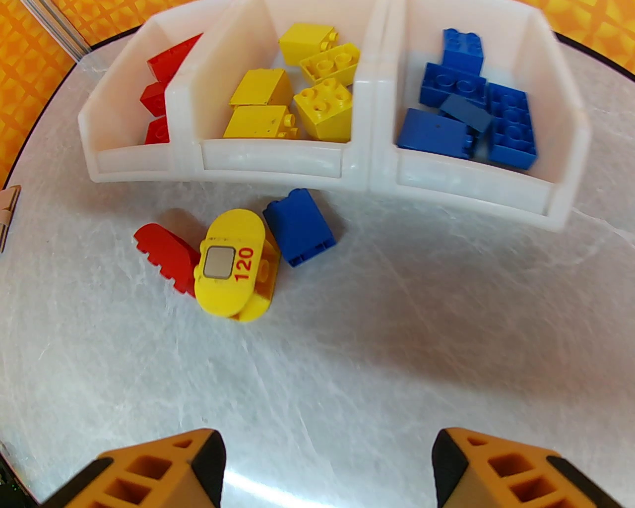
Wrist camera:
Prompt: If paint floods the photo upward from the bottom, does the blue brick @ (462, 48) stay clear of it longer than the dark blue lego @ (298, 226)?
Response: yes

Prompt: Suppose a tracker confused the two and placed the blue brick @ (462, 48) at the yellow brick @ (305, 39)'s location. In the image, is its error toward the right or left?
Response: left

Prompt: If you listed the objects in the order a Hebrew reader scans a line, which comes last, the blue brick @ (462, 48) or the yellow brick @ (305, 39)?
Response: the yellow brick

